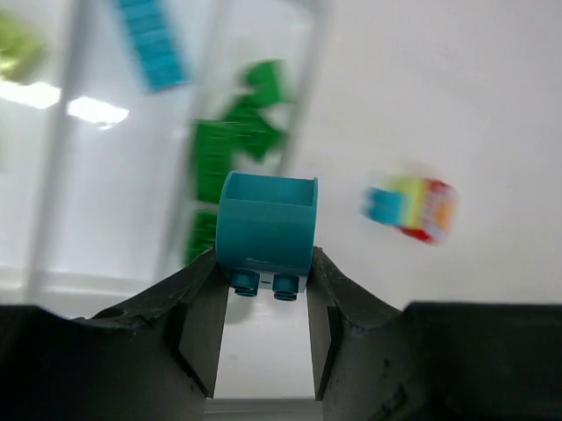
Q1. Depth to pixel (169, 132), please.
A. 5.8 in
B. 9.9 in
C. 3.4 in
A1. B.

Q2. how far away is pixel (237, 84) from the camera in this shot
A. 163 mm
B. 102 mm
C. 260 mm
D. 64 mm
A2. C.

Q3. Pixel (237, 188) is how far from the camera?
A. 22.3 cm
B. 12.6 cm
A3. B.

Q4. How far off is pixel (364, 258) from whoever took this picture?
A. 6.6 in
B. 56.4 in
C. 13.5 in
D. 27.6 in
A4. C.

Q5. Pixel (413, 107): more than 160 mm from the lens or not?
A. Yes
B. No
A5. A.

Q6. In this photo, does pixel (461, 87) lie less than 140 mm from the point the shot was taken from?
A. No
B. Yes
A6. A.

